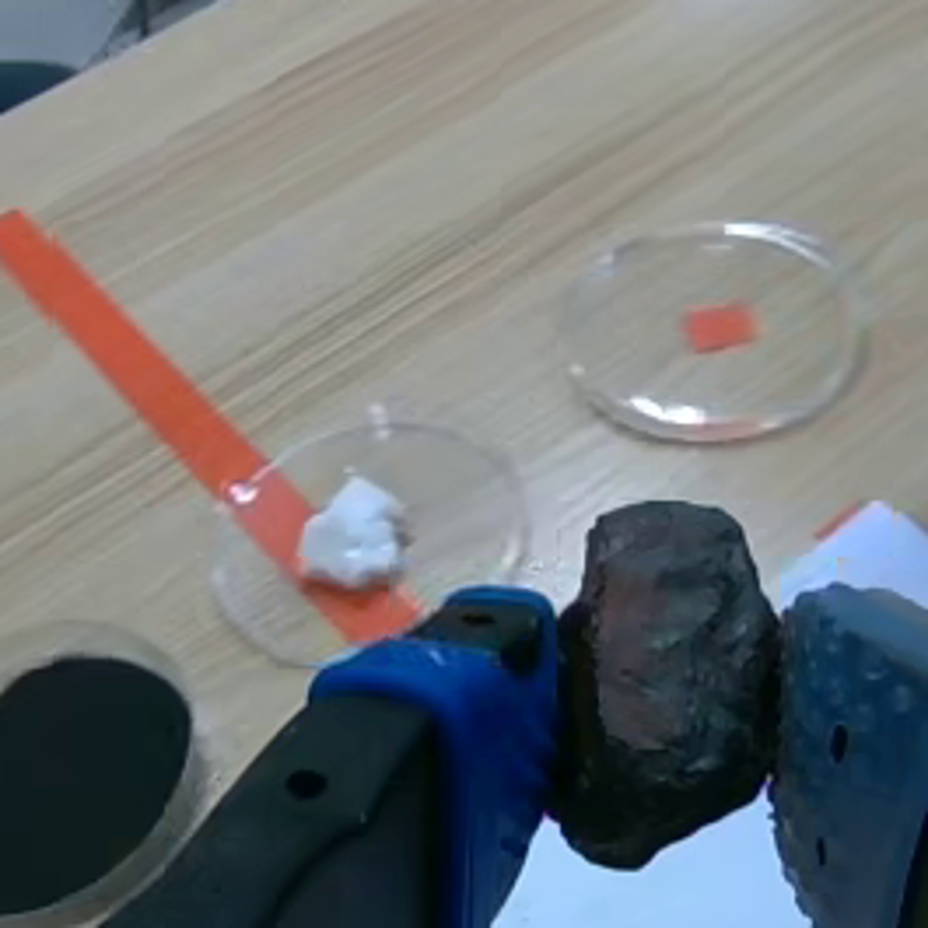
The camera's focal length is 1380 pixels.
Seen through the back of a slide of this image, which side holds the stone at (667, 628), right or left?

left

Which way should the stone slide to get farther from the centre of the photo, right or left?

right

